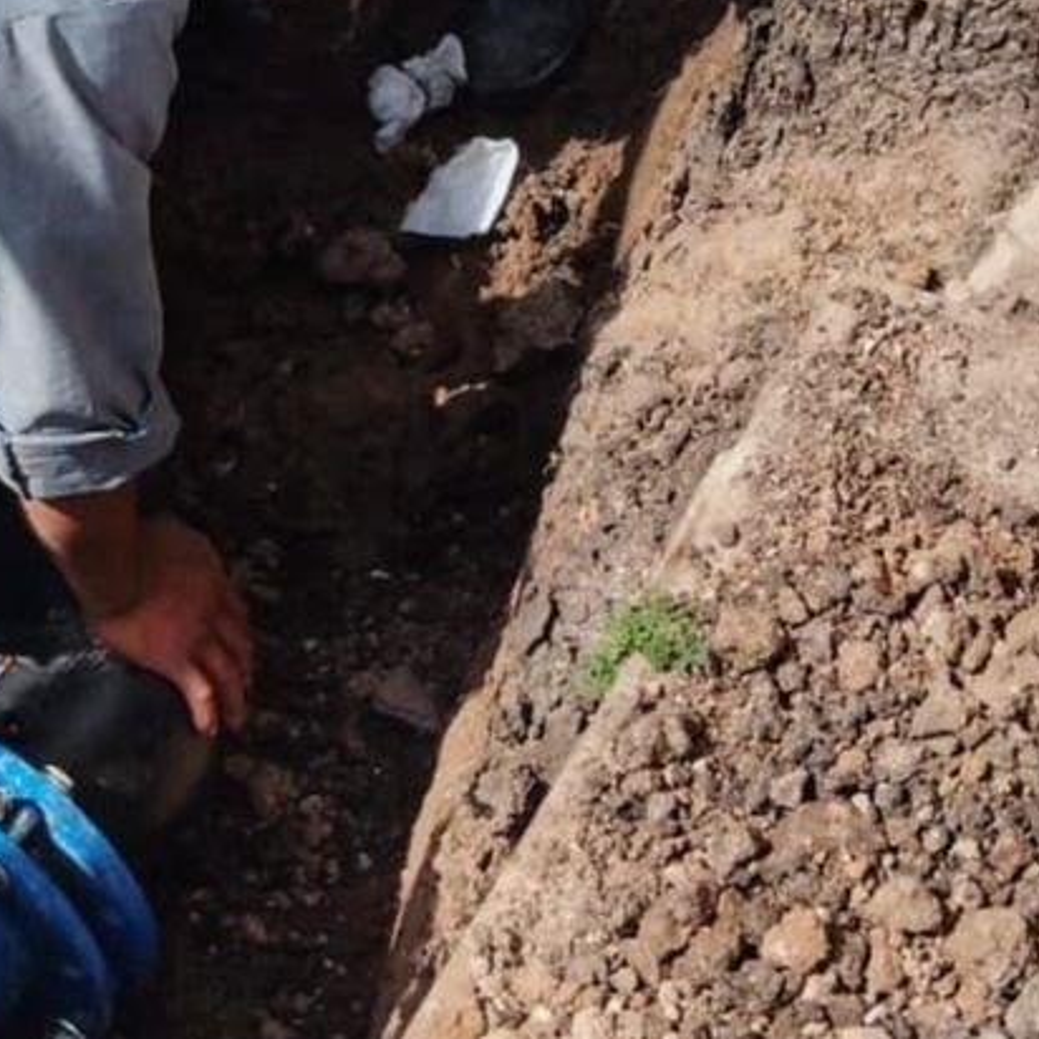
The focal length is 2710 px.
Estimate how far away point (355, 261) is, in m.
3.55
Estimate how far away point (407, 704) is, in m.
3.26
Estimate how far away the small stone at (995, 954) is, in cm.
232.0
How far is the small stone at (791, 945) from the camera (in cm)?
236.9
